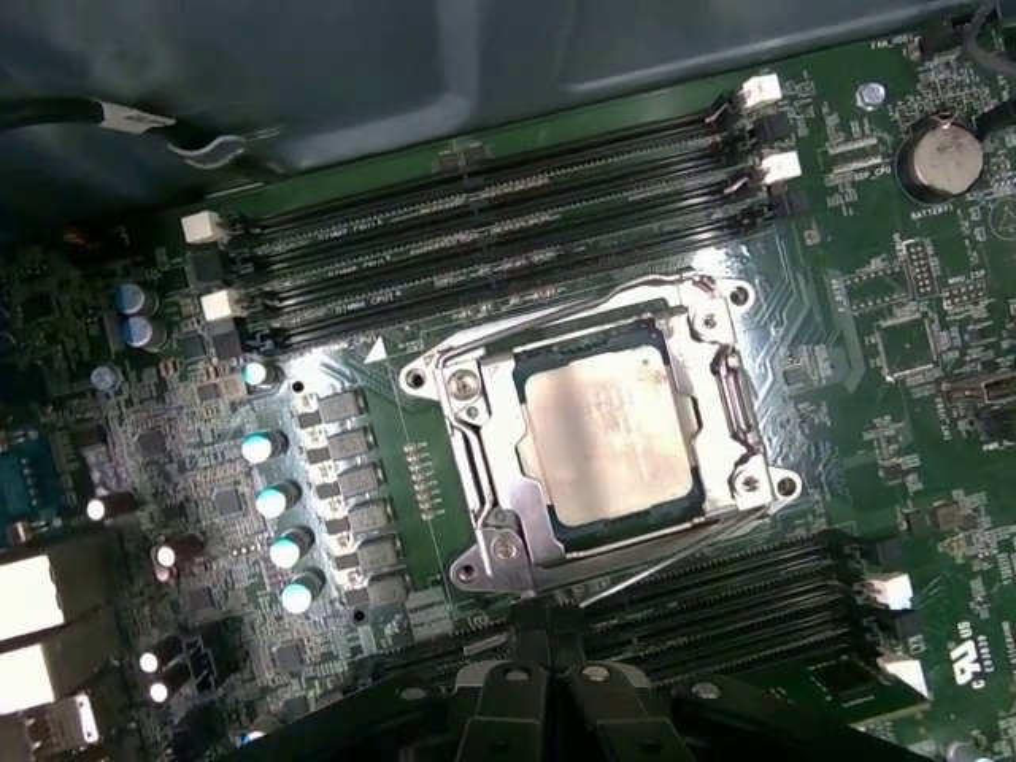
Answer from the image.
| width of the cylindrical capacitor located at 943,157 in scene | 2.2 cm |
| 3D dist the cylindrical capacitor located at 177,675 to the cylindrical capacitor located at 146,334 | 9.1 cm |
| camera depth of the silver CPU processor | 17.1 cm |
